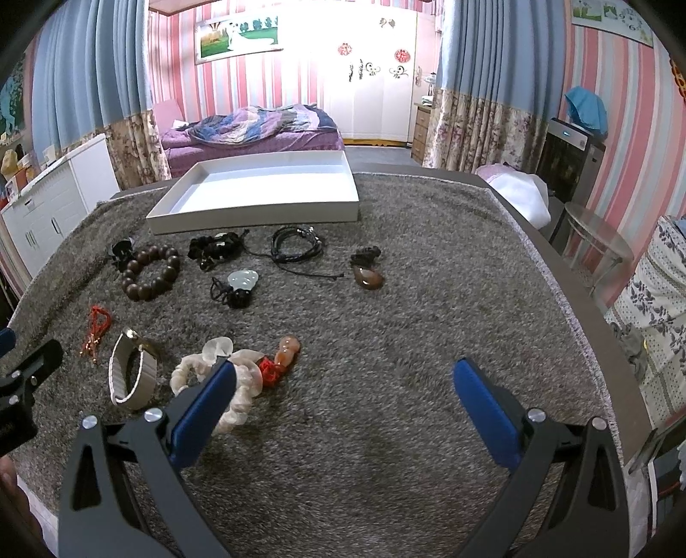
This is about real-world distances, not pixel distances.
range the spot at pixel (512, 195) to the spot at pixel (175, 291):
60 in.
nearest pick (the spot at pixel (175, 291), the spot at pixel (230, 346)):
The spot at pixel (230, 346).
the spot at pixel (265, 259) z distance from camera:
12 in.
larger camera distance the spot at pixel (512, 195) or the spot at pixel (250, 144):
The spot at pixel (250, 144).
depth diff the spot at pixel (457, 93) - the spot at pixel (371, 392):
40 in.
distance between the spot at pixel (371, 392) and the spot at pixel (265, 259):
8 in.
